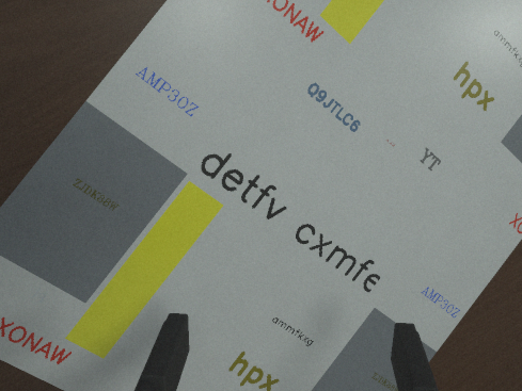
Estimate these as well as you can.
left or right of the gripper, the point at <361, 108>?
right
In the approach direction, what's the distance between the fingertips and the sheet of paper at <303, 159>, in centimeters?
6.4
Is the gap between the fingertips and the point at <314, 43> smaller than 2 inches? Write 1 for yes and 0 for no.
0
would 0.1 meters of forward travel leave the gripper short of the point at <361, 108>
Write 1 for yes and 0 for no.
0
